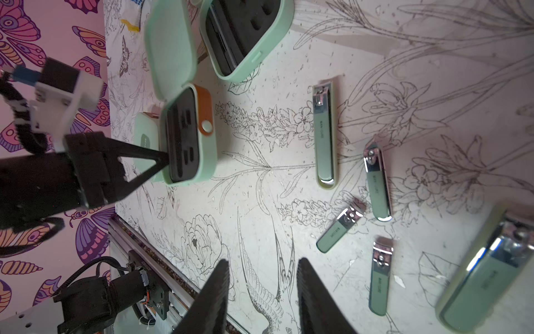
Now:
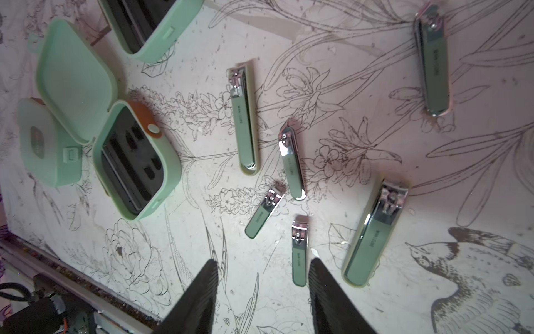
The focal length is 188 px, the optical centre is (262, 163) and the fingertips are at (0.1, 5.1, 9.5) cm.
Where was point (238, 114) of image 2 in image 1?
[320, 129]
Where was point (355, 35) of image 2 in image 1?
[468, 46]
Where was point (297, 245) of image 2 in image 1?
[379, 269]
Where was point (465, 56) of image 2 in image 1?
out of view
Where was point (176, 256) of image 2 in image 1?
[244, 256]
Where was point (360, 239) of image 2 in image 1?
[466, 277]
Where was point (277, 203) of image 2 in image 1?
[356, 221]
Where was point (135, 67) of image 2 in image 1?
[223, 86]
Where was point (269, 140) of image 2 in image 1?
[350, 156]
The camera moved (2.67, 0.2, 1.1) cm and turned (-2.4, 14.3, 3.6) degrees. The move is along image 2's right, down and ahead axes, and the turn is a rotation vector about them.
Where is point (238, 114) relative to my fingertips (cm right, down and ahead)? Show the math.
In image 1: (320, 129)
Lens distortion: small
Without the rotation = (320, 129) rotated by (2.4, -14.3, -3.6) degrees = (269, 120)
Disparity in x = 269 − 238 = 31 px
Pixels from centre = 269 − 262 = 7 px
Depth = (focal length × move right − pixels from centre × move ahead) / disparity = (188 × 2.67 − 7 × 1.1) / 31 = (501.96 − 7.7) / 31 = 494.26 / 31 = 15.9 cm
Right of the camera ≈ -2.0 cm
Down from the camera ≈ -3.8 cm
From the fingertips = (right, down, depth) − fingertips = (-2.0, -3.8, 15.9) − (0.1, 5.1, 9.5) = (-2.1, -8.9, 6.4) cm
Between the fingers? no
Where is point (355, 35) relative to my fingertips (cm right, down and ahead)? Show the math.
In image 1: (468, 46)
Lens distortion: small
Without the rotation = (468, 46) rotated by (2.4, -14.3, -3.6) degrees = (383, 50)
Disparity in x = 383 − 355 = 28 px
Pixels from centre = 383 − 262 = 121 px
Depth = (focal length × move right − pixels from centre × move ahead) / disparity = (188 × 2.67 − 121 × 1.1) / 28 = (501.96 − 133.1) / 28 = 368.86 / 28 = 13.2 cm
Right of the camera ≈ 6.5 cm
Down from the camera ≈ -8.4 cm
From the fingertips = (right, down, depth) − fingertips = (6.5, -8.4, 13.2) − (0.1, 5.1, 9.5) = (6.4, -13.5, 3.7) cm
Between the fingers? no
